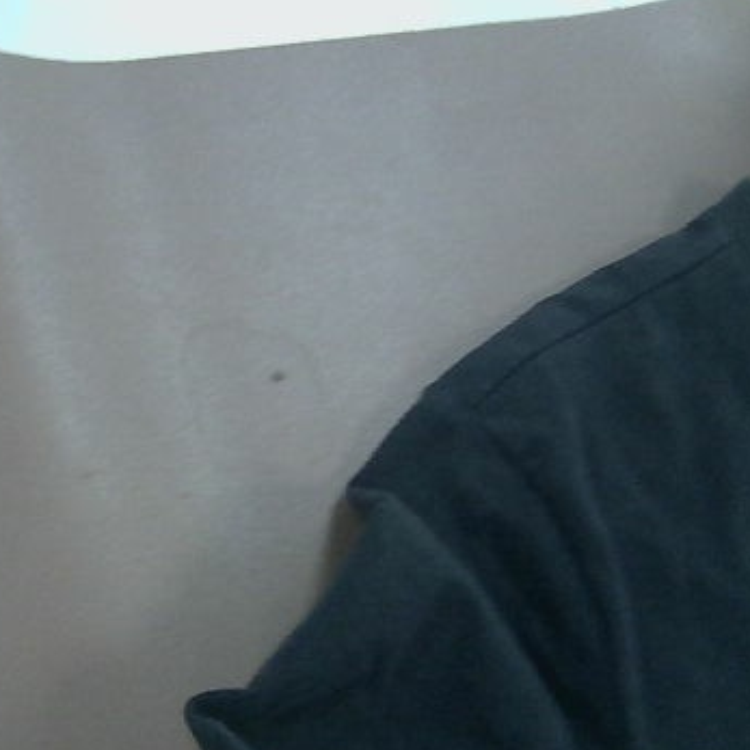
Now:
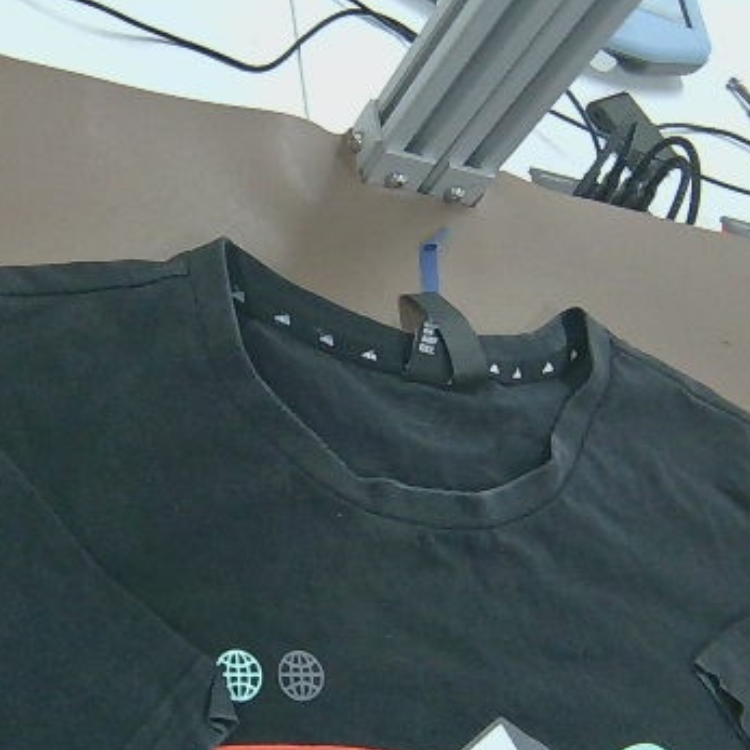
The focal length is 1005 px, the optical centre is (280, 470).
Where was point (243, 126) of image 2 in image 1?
[679, 23]
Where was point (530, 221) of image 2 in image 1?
out of view
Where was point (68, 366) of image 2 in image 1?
[659, 400]
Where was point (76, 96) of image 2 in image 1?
[500, 52]
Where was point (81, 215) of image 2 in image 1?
[575, 203]
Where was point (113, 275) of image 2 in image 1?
[648, 268]
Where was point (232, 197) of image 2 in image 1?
[707, 119]
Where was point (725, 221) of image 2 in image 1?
out of view
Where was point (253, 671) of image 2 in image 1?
out of view
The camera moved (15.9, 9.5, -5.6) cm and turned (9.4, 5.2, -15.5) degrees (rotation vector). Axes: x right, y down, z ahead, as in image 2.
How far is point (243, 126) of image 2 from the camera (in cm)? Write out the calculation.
Match in image 1: (679, 23)
Lens distortion: small
With the camera's turn undone = (679, 23) rotated by (-9.4, -5.2, 15.5) degrees = (636, 317)
Disparity in x = 636 - 243 = 393 px
Pixels from centre = 636 - 280 = 356 px
Depth = (focal length * move right - pixels from centre * move ahead) / disparity = (1005 * 15.9 - 356 * (-5.6)) / 393 = (15979.5 - (-1993.6)) / 393 = 17973.1 / 393 = 45.7 cm
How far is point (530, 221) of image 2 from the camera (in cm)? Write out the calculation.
Match in image 1: out of view, so can't triangulate
Depth by eye ≈ 51.0 cm
